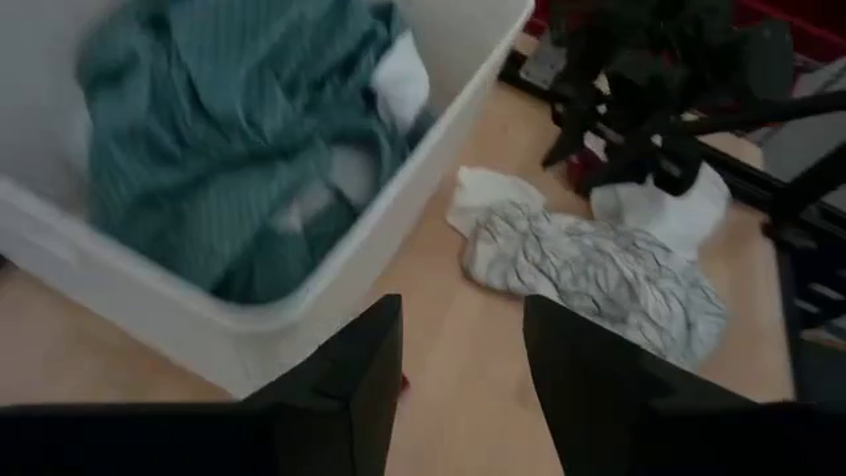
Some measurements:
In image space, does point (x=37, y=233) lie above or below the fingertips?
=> above
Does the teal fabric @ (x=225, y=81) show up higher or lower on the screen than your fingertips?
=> higher
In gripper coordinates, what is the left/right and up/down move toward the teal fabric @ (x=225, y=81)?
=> left: 5.8 inches, then up: 2.3 inches
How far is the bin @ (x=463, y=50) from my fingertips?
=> 15.1 inches
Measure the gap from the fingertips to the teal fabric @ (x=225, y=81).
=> 10.3 inches
